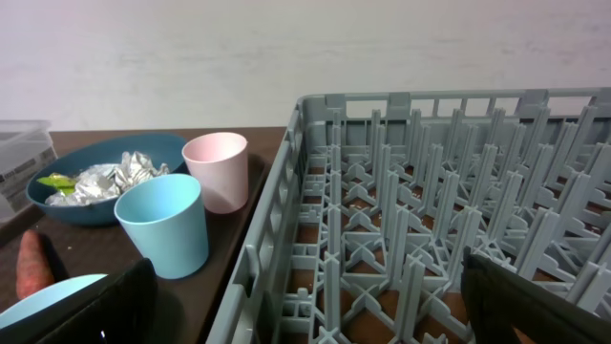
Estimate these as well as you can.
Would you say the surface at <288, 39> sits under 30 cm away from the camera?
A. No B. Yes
A.
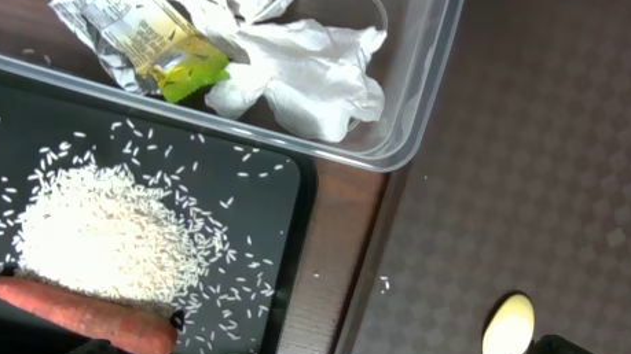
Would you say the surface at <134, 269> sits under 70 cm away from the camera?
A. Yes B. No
A.
